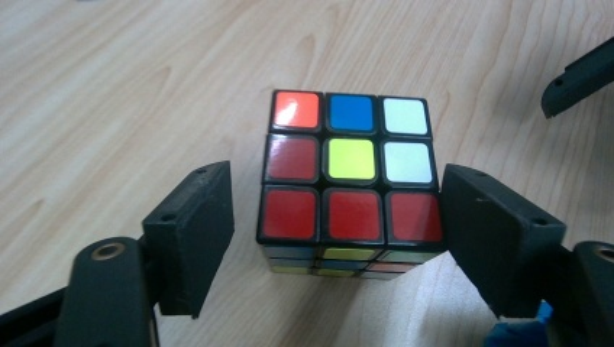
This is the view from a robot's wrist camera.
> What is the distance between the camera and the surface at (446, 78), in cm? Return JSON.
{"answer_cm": 19.1}
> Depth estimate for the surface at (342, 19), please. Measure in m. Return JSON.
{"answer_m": 0.212}
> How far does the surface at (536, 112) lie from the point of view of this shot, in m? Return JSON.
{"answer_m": 0.182}
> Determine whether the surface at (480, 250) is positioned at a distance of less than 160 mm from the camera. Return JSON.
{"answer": true}
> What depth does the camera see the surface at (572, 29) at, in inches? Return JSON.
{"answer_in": 8.4}
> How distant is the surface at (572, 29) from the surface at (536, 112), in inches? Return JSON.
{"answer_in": 3.4}
